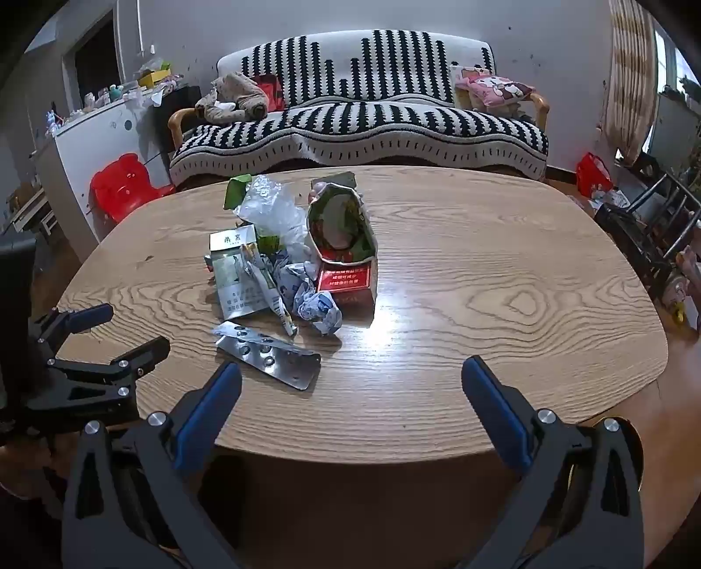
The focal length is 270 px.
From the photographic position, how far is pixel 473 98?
3.132 feet

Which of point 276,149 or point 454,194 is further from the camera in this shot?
point 276,149

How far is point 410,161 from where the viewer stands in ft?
2.958

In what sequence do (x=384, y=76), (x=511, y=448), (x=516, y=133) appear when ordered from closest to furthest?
(x=511, y=448)
(x=516, y=133)
(x=384, y=76)

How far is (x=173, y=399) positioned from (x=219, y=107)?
130.9cm

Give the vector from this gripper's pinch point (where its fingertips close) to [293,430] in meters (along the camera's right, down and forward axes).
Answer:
(-0.047, 0.079, 0.063)

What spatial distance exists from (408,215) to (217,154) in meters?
0.903

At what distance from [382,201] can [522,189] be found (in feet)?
1.049

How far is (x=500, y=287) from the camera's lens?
0.922 ft

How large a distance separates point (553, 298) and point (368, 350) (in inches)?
9.30

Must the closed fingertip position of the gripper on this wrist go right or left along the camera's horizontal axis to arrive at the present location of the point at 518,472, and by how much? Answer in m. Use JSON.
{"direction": "right", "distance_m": 0.049}

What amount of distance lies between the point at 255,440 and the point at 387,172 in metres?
0.508

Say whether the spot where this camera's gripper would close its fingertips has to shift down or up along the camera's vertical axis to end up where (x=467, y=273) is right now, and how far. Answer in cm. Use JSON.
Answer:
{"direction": "up", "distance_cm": 5.2}

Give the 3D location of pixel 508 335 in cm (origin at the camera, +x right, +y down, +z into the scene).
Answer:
(15.8, 4.9, 23.6)

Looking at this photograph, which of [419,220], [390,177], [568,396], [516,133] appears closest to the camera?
[568,396]

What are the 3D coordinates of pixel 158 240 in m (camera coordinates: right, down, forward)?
(-0.372, -0.091, 0.418)

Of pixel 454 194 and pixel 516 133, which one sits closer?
pixel 454 194

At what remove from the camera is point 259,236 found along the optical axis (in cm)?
28.8

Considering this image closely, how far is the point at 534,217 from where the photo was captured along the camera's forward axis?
383mm

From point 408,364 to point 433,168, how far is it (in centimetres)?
45.2

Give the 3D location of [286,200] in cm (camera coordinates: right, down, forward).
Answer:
(-6.7, -8.9, 26.1)

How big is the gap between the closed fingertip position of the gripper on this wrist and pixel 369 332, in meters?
0.127

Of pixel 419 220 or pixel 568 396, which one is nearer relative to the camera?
pixel 568 396

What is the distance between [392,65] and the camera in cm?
104.5

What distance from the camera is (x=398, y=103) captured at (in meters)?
1.005

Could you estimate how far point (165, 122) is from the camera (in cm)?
112.4

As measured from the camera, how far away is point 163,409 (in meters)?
0.199
